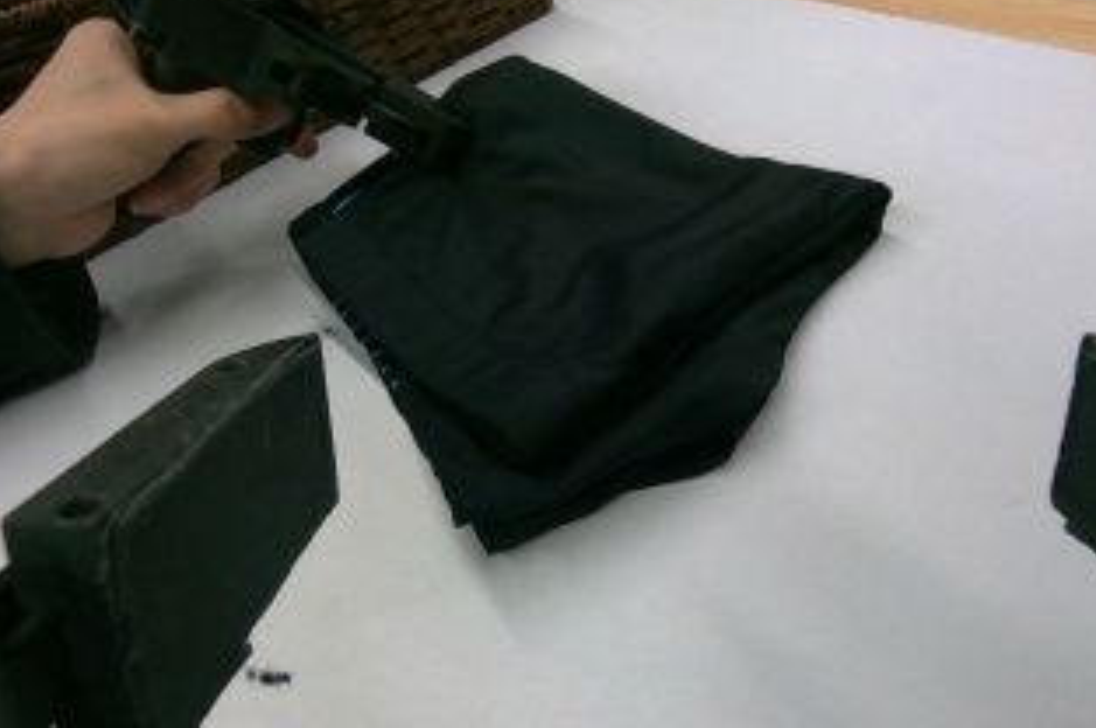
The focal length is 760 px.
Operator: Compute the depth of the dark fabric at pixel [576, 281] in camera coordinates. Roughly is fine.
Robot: roughly 10 in
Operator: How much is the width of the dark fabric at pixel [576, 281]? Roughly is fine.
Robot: roughly 6 in
